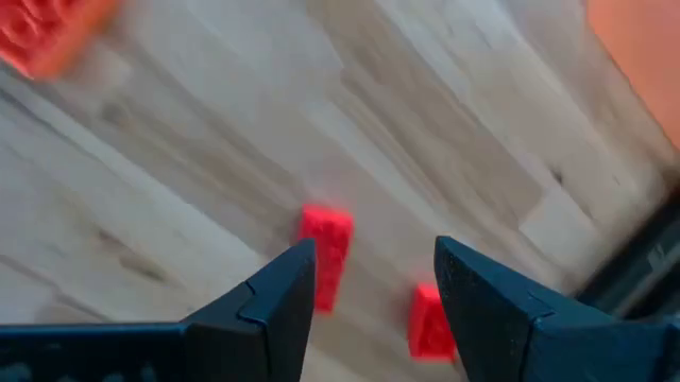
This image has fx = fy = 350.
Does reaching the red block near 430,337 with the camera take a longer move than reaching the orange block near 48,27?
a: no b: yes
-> b: yes
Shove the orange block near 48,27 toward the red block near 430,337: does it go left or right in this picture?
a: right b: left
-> a: right
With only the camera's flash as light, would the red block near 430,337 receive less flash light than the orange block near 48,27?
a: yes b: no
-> a: yes
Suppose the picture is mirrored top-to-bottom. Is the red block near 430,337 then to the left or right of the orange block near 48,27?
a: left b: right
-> b: right
